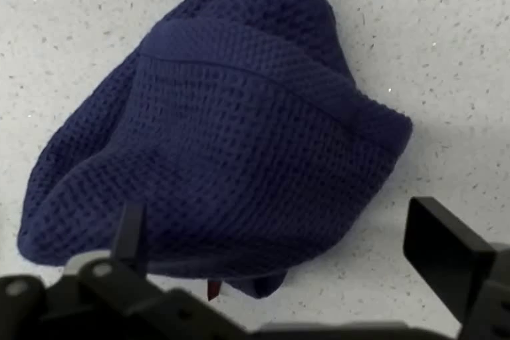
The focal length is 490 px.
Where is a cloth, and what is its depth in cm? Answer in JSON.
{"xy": [227, 132], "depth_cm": 18.2}
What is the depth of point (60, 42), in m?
0.239
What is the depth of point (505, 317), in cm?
8.6
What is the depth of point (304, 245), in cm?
20.4
